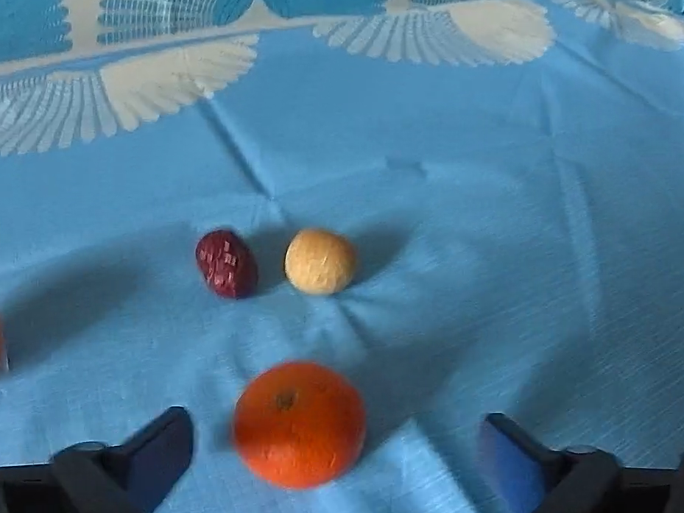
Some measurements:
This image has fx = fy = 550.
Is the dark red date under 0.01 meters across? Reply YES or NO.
NO

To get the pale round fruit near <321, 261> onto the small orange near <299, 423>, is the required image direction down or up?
Down

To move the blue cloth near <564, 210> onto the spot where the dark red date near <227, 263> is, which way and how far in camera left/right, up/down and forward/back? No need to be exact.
0.15 meters to the left, 0.03 meters down, 0.04 meters back

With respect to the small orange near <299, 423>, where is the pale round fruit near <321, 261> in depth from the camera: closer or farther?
Farther

